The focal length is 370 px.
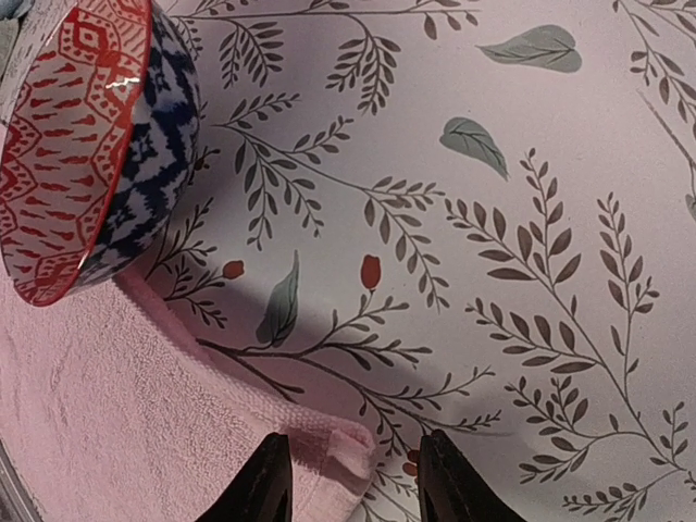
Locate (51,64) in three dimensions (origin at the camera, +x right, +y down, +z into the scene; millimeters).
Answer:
(-130, -85, 110)

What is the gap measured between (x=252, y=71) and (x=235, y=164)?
0.125 feet

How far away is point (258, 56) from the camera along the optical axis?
0.127 m

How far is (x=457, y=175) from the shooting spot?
3.95 inches

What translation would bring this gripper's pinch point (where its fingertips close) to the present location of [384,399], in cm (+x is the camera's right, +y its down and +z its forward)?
(0.9, -1.0, 1.3)

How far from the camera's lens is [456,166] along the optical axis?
0.101 meters

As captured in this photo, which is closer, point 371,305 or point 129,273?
point 371,305

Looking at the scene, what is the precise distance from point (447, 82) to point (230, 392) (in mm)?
128

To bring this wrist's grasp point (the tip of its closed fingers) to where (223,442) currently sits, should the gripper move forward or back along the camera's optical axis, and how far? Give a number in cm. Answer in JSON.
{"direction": "forward", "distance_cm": 3.4}

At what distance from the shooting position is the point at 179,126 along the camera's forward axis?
0.294ft

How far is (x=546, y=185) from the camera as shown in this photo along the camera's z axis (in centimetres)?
9.1

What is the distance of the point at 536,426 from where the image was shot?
0.294 feet

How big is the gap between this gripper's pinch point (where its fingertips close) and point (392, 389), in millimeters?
21

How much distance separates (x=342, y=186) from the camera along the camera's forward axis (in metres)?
0.113

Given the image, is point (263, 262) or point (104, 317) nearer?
point (263, 262)

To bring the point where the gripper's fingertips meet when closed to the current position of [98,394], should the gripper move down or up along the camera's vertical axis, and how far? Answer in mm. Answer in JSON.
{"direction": "down", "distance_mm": 21}

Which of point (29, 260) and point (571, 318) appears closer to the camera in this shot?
point (571, 318)

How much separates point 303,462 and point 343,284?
2.52 inches

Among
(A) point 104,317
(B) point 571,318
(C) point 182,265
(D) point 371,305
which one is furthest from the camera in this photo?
(A) point 104,317

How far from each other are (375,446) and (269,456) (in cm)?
4.0

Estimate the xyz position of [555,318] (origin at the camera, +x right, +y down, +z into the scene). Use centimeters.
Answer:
(5.6, 1.6, 9.0)

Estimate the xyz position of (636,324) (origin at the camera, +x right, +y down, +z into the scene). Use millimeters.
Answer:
(80, 18, 81)

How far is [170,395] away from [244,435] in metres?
0.040

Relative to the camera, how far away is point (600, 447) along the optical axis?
0.082 metres

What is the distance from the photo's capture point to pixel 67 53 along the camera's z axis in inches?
4.32

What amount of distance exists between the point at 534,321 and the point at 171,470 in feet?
0.534

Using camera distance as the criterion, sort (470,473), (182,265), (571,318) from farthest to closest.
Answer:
(182,265) → (571,318) → (470,473)
